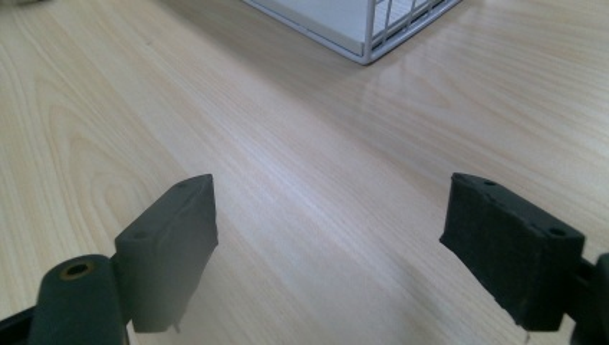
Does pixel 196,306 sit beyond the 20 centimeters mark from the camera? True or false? False.
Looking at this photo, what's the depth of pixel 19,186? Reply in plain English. Pixel 19,186 appears at a camera distance of 16.9 centimeters.
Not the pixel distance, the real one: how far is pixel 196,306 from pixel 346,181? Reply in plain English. Measured in 3D, the distance from pixel 196,306 to pixel 346,181 is 8.6 centimeters.
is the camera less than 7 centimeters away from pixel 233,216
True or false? False.
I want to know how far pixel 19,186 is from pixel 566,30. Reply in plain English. A string stretched from pixel 19,186 to pixel 566,30 would measure 34.8 centimeters.
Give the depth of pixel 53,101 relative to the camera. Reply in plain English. The estimated depth of pixel 53,101 from the camera is 21.0 centimeters.
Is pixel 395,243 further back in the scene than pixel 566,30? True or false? False.
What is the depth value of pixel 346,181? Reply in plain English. Pixel 346,181 appears at a camera distance of 15.3 centimeters.
